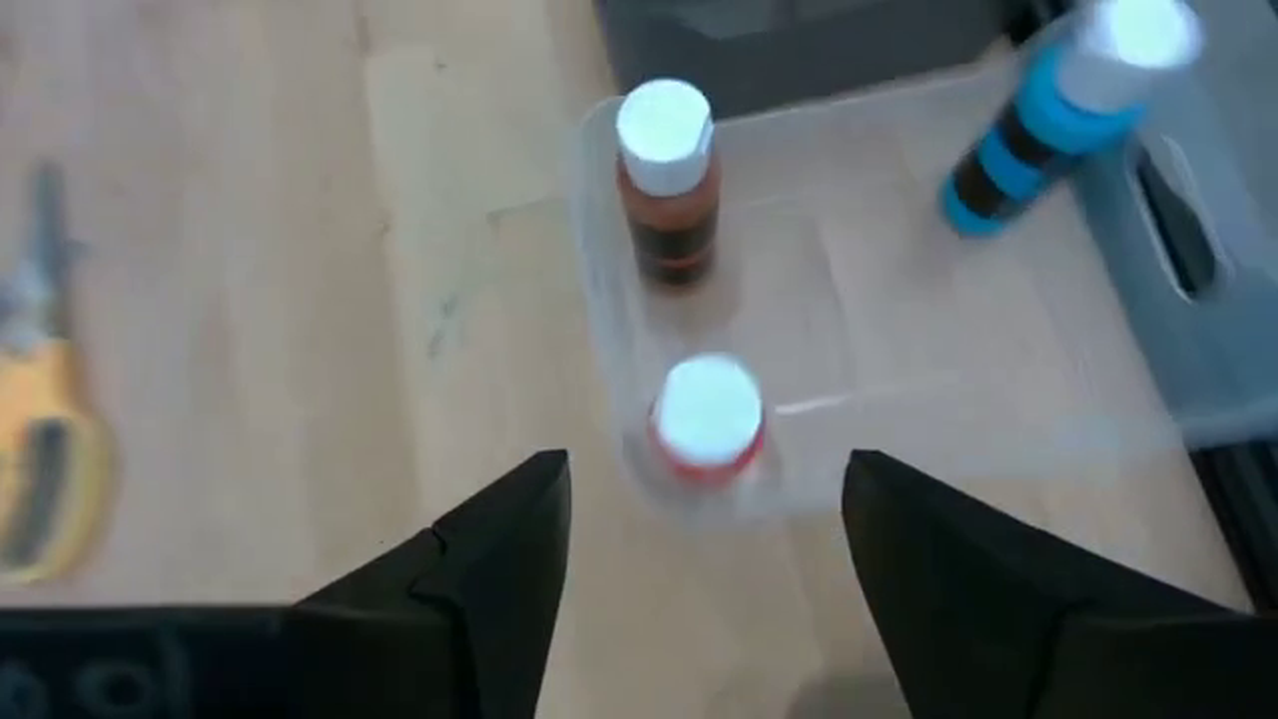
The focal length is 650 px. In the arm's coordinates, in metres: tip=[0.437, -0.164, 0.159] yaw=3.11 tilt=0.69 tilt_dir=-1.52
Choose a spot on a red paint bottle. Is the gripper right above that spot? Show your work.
Red paint bottle: at (703, 418)
Going straight down, the gripper lands at: (697, 534)
Offset right in the picture ≈ 0.001 m
Offset up in the picture ≈ 0.019 m
Picture right, in the arm's axes = (cos(yaw), sin(yaw)) = (cos(3.11), sin(3.11)) = (-1.000, 0.032)
Picture up, in the arm's axes = (-sin(yaw), cos(yaw)) = (-0.032, -1.000)
Move = offset right × picture right + offset up × picture up = 0.001 × (-1.000, 0.032) + 0.019 × (-0.032, -1.000) = (-0.002, -0.019) m
Target = tip + move = (0.437, -0.164) + (-0.002, -0.019) = (0.435, -0.183) m
Length of the move = √((-0.002)² + (-0.019)²) = 0.019 m
Lined up (within 0.02 m)? 0.019 < 0.02, so yes
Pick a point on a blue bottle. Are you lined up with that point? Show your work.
Blue bottle: at (1039, 120)
Going straight down, the gripper lands at: (697, 534)
Offset right in the picture ≈ 0.107 m
Offset up in the picture ≈ 0.118 m
Picture right, in the arm's axes = (cos(yaw), sin(yaw)) = (cos(3.11), sin(3.11)) = (-1.000, 0.032)
Picture up, in the arm's axes = (-sin(yaw), cos(yaw)) = (-0.032, -1.000)
Move = offset right × picture right + offset up × picture up = 0.107 × (-1.000, 0.032) + 0.118 × (-0.032, -1.000) = (-0.111, -0.115) m
Target = tip + move = (0.437, -0.164) + (-0.111, -0.115) = (0.326, -0.279) m
Length of the move = √((-0.111)² + (-0.115)²) = 0.160 m
Lined up (within 0.02 m)? 0.160 ≥ 0.02, so no
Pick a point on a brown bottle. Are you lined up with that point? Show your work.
Brown bottle: at (665, 152)
Going straight down, the gripper lands at: (697, 534)
Offset right in the picture ≈ -0.008 m
Offset up in the picture ≈ 0.088 m
Picture right, in the arm's axes = (cos(yaw), sin(yaw)) = (cos(3.11), sin(3.11)) = (-1.000, 0.032)
Picture up, in the arm's axes = (-sin(yaw), cos(yaw)) = (-0.032, -1.000)
Move = offset right × picture right + offset up × picture up = -0.008 × (-1.000, 0.032) + 0.088 × (-0.032, -1.000) = (0.005, -0.088) m
Target = tip + move = (0.437, -0.164) + (0.005, -0.088) = (0.442, -0.252) m
Length of the move = √(0.005² + (-0.088)²) = 0.088 m
Lined up (within 0.02 m)? 0.088 ≥ 0.02, so no
